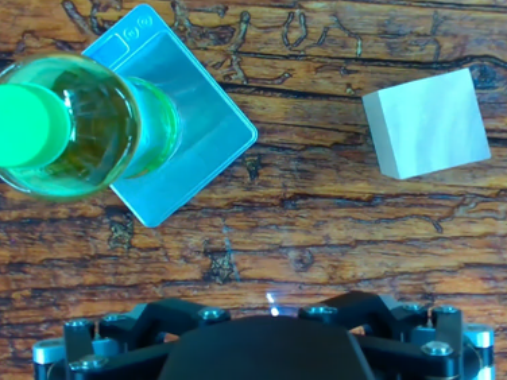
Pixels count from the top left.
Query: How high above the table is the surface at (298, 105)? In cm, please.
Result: 0.0 centimeters
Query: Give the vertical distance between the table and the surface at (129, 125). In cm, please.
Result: 17.1 centimeters
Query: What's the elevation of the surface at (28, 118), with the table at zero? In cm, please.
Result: 22.6 centimeters
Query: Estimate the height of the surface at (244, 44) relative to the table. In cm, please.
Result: 0.0 centimeters
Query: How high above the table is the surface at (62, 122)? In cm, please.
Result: 21.5 centimeters
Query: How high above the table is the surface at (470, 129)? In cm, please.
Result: 6.3 centimeters
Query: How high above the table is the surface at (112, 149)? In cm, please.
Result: 17.7 centimeters
